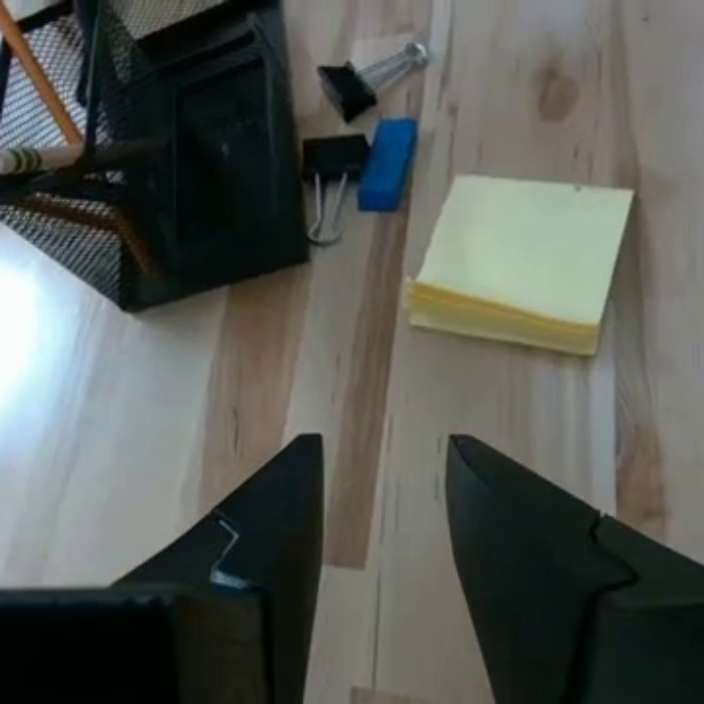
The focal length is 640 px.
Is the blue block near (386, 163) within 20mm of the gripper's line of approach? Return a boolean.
False
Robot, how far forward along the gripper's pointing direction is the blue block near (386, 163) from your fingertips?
Approx. 0.223m.
